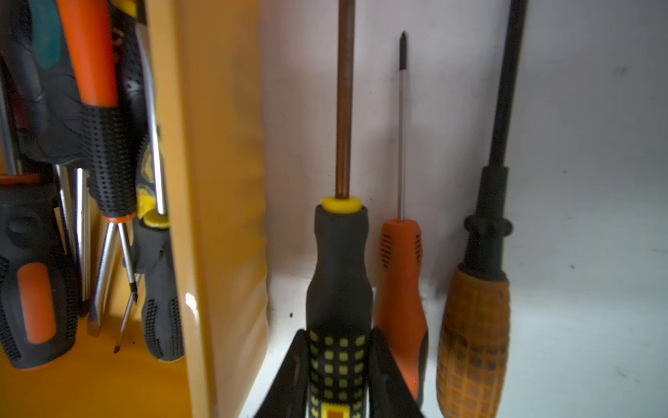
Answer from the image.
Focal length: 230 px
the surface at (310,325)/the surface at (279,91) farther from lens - The surface at (279,91).
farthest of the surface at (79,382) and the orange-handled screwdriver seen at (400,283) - The surface at (79,382).
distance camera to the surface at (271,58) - 106 mm.
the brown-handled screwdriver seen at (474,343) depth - 95 mm.
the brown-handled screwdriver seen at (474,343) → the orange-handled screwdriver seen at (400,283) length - 35 mm.
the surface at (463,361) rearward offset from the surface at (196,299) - 37 mm.
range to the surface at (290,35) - 103 mm.
